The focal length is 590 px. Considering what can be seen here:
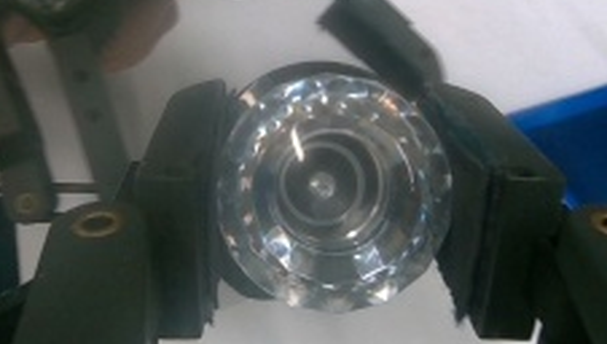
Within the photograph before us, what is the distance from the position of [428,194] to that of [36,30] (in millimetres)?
110

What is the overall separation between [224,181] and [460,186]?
34 mm

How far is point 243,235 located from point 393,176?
23 mm

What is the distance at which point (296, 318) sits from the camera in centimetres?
21.5

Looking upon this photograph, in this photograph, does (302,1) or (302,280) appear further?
(302,1)

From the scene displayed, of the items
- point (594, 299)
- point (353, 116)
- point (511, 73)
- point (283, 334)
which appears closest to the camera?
point (594, 299)

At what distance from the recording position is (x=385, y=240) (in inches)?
3.32

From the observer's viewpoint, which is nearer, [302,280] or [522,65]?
[302,280]

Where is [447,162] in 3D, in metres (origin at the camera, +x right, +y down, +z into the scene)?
(0.021, -0.002, 0.088)

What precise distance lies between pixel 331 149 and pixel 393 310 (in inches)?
5.67

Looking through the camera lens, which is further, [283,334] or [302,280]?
[283,334]

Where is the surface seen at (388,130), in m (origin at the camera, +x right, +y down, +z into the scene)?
(0.012, -0.006, 0.085)

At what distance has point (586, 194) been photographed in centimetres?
22.7

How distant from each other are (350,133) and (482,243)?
0.02 metres

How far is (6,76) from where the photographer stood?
0.14 m

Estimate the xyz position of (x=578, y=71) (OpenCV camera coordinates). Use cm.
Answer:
(13.0, -4.8, 27.8)

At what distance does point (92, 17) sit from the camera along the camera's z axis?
0.463 ft

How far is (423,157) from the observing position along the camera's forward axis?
0.283ft

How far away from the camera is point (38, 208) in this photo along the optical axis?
5.61 inches

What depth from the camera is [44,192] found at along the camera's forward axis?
141 mm

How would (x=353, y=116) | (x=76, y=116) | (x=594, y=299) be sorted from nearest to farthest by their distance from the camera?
(x=594, y=299) < (x=353, y=116) < (x=76, y=116)

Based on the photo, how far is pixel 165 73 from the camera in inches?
10.78

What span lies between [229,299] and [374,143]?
5.76 inches
